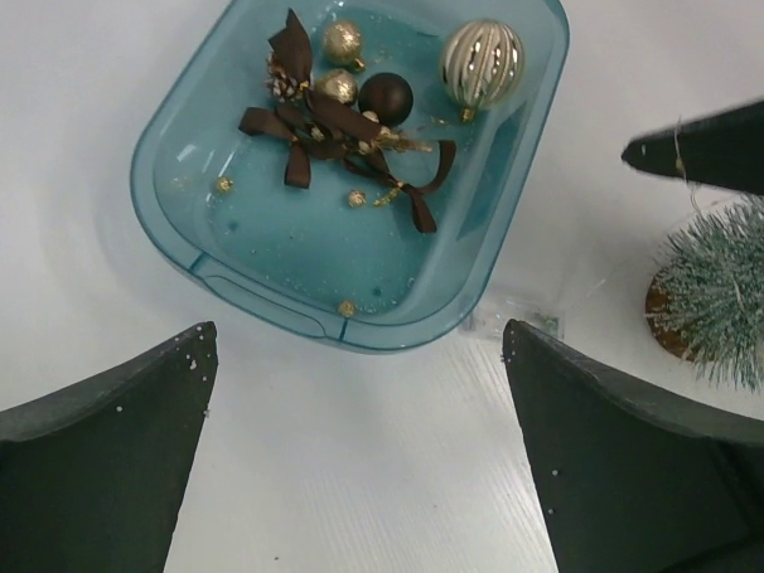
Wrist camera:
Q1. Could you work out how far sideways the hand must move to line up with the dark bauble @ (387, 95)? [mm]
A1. Right 22 millimeters.

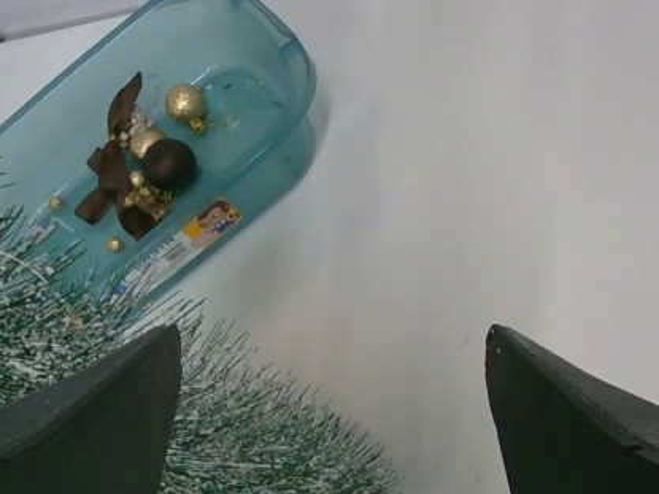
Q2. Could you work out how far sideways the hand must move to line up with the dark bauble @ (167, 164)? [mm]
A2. Left 145 millimeters.

